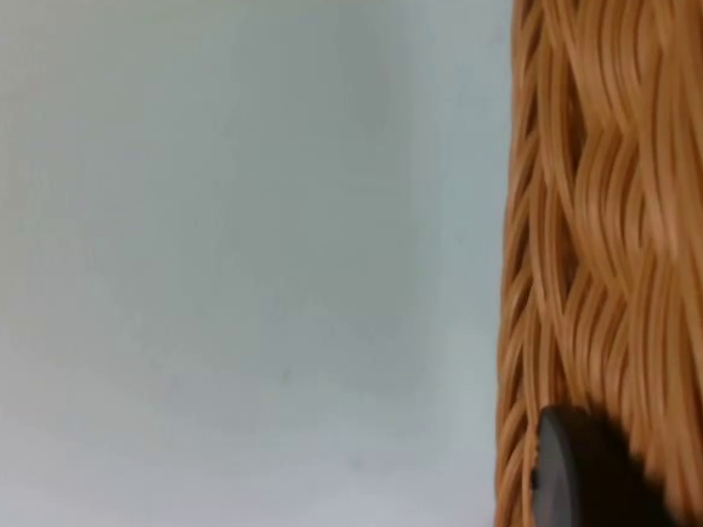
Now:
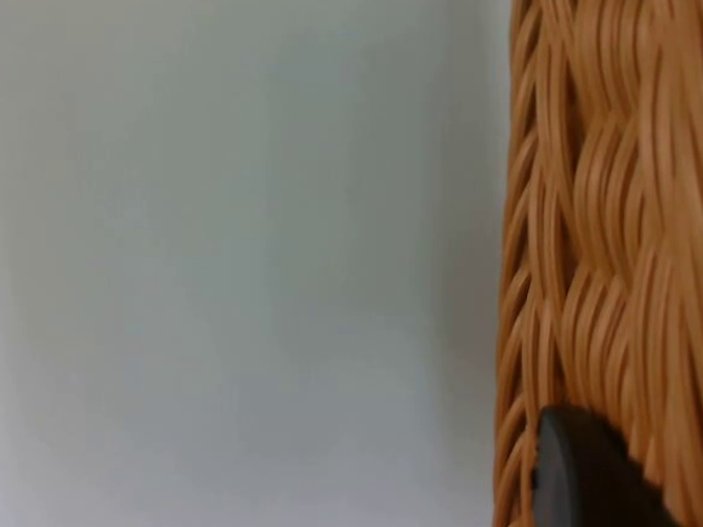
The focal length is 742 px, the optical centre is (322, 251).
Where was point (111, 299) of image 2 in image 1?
out of view
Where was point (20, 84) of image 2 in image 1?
out of view
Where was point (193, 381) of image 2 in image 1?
out of view
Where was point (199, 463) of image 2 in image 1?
out of view
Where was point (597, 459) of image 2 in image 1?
on the gripper
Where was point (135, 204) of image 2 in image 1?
out of view
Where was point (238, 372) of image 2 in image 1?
out of view
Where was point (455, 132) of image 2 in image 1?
out of view
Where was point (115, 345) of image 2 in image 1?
out of view
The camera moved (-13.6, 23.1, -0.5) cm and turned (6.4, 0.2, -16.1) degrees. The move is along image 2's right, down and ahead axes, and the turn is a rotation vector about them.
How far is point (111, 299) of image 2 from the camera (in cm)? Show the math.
In image 1: out of view, so can't triangulate
Depth by eye ≈ 29.4 cm
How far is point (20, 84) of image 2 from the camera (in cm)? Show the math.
In image 1: out of view, so can't triangulate
Depth by eye ≈ 28.7 cm
